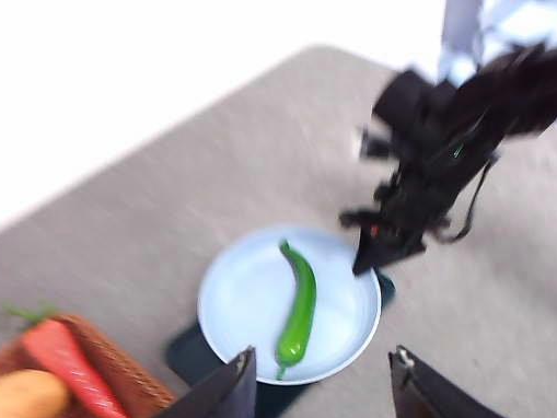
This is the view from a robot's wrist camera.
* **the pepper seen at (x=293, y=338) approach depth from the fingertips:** 38.0 cm
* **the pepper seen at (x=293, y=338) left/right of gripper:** Left
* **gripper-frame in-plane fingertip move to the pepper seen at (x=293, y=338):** Left: 3.6 cm and down: 20.4 cm
